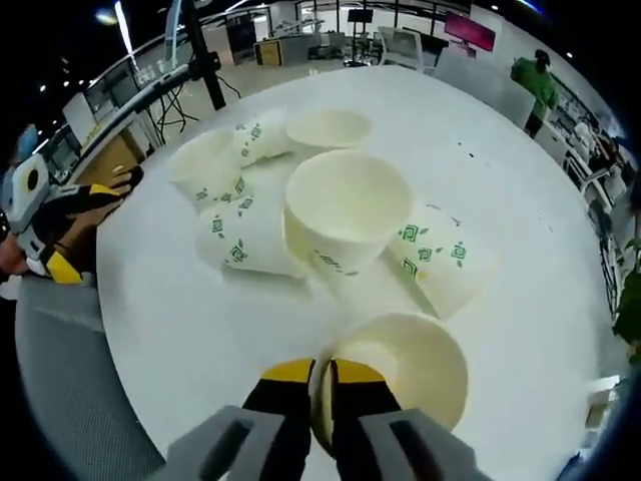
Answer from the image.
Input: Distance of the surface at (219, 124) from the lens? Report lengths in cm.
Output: 33.2 centimeters.
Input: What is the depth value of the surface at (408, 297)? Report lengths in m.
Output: 0.168 meters.
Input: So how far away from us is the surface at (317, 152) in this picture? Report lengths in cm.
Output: 14.4 centimeters.
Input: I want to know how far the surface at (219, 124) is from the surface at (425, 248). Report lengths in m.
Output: 0.435 meters.
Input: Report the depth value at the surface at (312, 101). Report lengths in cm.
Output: 35.1 centimeters.
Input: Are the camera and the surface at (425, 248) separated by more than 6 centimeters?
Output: Yes.
